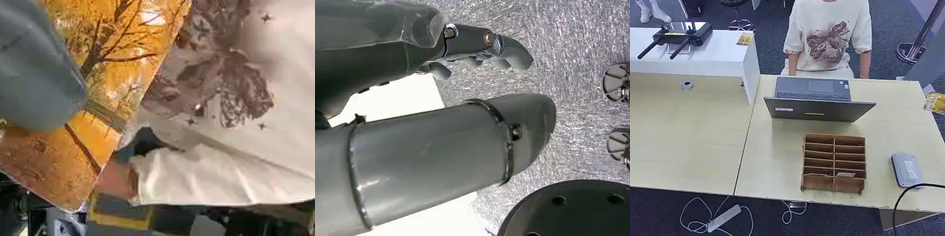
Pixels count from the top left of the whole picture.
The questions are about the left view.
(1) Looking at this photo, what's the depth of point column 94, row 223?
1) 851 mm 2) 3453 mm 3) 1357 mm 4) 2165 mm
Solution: 4) 2165 mm
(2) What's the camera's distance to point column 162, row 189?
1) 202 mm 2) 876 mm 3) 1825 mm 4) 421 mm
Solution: 2) 876 mm
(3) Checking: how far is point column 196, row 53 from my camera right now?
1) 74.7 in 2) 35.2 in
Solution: 2) 35.2 in
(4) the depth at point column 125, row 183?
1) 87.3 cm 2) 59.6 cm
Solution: 1) 87.3 cm
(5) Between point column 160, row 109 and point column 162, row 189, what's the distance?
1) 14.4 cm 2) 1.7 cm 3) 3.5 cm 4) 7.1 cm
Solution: 1) 14.4 cm
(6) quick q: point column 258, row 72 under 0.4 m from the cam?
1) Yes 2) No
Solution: 2) No
